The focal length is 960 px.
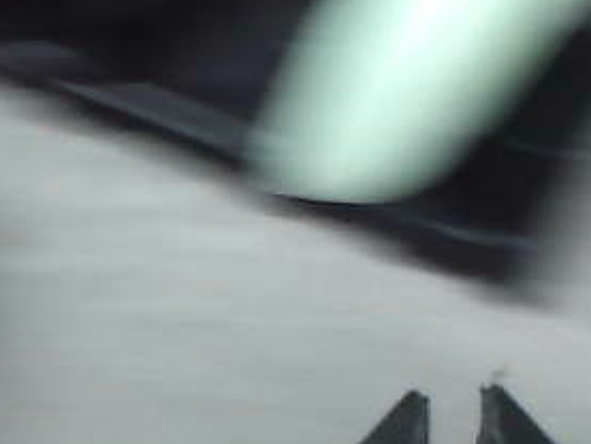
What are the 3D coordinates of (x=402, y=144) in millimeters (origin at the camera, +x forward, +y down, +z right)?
(231, -19, 25)

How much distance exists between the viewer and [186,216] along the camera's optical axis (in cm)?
33.7

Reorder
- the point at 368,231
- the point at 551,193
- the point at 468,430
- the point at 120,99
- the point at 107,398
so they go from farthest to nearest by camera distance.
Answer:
the point at 120,99, the point at 368,231, the point at 107,398, the point at 468,430, the point at 551,193

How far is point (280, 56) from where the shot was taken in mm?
373

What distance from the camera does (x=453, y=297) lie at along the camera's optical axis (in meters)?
0.30

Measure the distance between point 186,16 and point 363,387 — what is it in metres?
0.17

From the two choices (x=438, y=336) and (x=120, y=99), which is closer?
(x=438, y=336)

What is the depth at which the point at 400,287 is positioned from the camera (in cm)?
31.0

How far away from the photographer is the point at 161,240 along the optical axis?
1.093 feet

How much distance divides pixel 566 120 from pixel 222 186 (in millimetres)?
137

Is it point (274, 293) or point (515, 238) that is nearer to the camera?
point (515, 238)

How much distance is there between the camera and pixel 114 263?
12.99 inches

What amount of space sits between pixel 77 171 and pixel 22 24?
0.06 m

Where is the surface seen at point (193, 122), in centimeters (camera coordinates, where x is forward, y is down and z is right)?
(33.9, -3.4, -3.4)

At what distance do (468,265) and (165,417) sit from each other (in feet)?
0.33

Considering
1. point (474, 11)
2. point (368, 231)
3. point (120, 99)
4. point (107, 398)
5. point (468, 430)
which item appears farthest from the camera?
point (120, 99)

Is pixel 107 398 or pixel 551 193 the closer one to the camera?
pixel 551 193

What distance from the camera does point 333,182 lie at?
250 mm

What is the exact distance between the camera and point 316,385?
29.4 centimetres

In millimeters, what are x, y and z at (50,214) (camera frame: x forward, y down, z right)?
(345, -3, -81)

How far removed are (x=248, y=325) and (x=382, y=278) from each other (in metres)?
0.04

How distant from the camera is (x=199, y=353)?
12.05 inches

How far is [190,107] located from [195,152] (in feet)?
0.07
